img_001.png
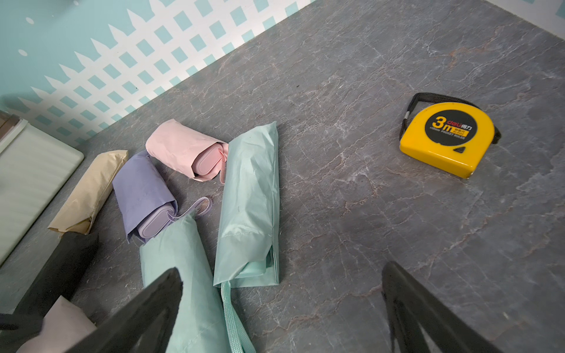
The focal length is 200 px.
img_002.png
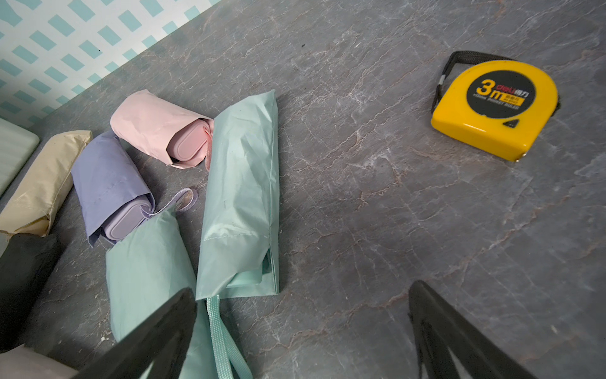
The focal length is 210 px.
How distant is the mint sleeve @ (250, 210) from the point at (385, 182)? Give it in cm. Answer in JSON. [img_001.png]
{"estimate_cm": 14}
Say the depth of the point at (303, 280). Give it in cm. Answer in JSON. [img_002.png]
{"estimate_cm": 17}
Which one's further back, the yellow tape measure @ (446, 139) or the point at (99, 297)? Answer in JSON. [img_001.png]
{"estimate": "point at (99, 297)"}
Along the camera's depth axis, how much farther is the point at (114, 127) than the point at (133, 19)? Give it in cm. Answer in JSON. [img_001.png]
{"estimate_cm": 12}
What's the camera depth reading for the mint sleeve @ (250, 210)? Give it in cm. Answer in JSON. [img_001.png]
{"estimate_cm": 20}
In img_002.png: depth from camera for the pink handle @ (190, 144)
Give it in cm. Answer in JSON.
{"estimate_cm": 25}
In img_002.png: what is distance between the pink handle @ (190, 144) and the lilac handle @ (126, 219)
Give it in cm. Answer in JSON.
{"estimate_cm": 11}
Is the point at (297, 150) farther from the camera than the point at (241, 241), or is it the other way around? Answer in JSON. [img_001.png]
{"estimate": "point at (297, 150)"}
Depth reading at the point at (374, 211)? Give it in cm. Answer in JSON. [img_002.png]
{"estimate_cm": 17}
